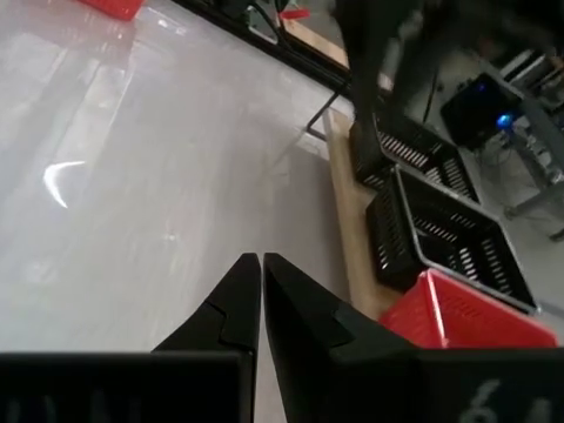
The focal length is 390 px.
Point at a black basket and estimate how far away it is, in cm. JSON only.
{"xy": [431, 230], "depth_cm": 41.2}
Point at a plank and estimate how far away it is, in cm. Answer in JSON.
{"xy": [371, 297], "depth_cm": 33.7}
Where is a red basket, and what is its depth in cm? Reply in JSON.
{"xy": [452, 317], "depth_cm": 31.6}
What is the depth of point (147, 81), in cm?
41.8
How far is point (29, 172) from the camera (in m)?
0.29
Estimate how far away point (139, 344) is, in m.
0.26
